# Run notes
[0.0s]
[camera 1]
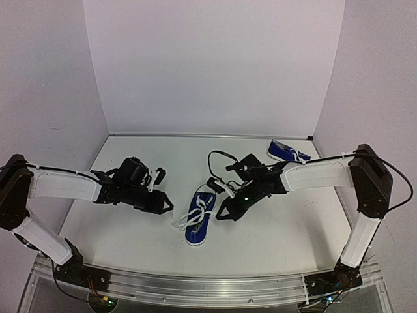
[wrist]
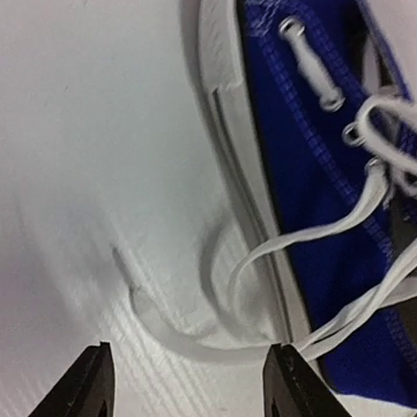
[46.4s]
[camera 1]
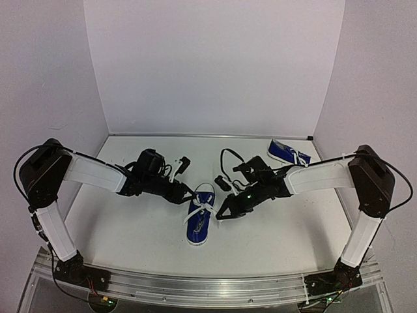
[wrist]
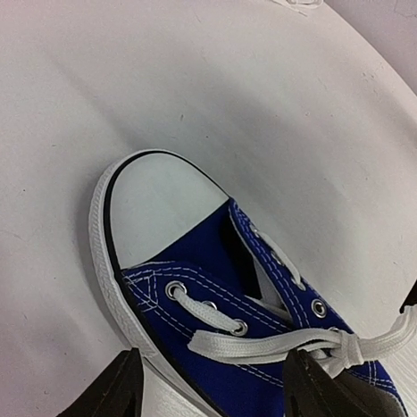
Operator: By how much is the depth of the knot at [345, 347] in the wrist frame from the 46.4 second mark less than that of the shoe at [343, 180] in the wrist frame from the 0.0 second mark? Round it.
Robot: 4 cm
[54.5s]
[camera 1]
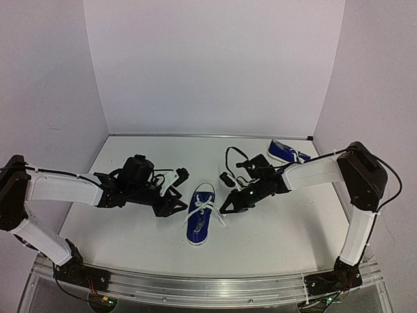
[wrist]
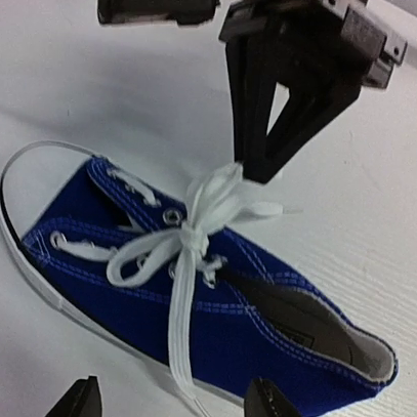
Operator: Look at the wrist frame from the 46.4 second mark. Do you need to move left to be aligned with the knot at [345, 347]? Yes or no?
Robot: No
